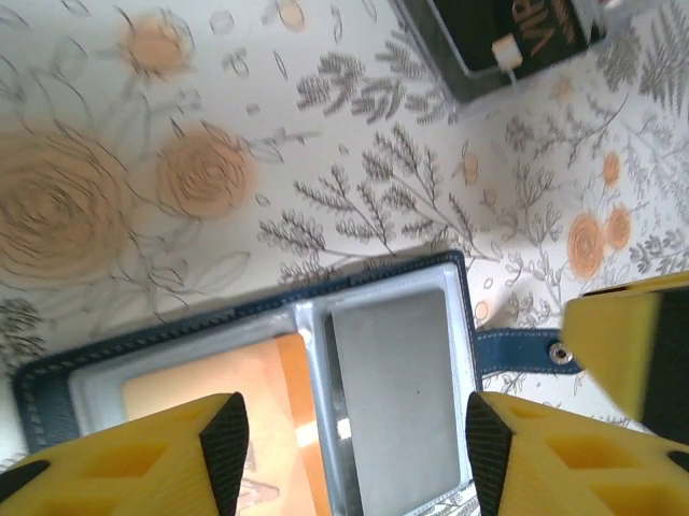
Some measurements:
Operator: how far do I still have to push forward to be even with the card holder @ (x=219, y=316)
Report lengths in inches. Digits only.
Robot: 1.6
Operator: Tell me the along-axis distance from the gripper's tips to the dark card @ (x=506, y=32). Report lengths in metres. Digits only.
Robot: 0.106
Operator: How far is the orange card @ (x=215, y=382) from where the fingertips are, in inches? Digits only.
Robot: 2.0
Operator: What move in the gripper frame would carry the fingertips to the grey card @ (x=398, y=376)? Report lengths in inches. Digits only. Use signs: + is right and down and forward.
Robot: 0.7, 1.6, 2.2
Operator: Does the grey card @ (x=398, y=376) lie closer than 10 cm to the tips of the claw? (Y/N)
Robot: Y
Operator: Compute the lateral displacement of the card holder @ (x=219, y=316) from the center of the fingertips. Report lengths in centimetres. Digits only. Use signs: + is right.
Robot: -4.2
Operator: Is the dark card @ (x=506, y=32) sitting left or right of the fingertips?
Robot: right
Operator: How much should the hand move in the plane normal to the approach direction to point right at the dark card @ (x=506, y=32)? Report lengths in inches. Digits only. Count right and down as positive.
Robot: 2.2, -3.2
